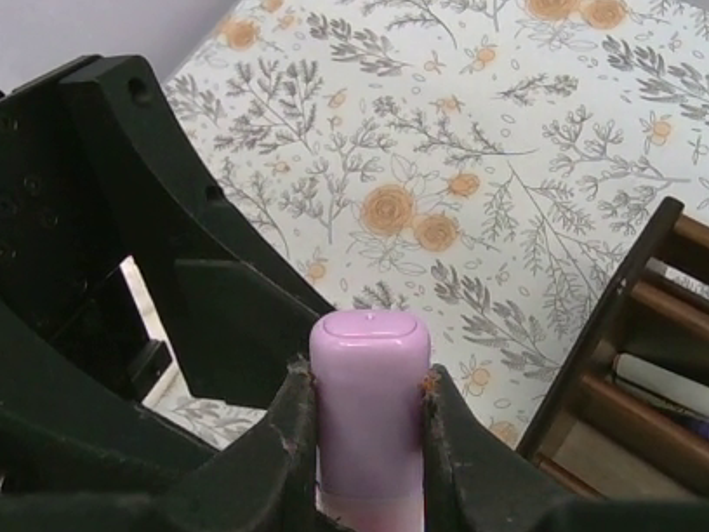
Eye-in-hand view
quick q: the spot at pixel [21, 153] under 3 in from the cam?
No.
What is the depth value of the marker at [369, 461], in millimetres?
About 140 mm from the camera.
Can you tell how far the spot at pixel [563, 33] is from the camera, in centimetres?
The depth is 49.3 cm.
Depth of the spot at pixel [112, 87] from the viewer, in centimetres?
The camera is 16.6 cm from the spot at pixel [112, 87].
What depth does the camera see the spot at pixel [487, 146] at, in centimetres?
Roughly 47.8 cm from the viewpoint.
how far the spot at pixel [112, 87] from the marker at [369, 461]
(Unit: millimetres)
My estimate is 106 mm.
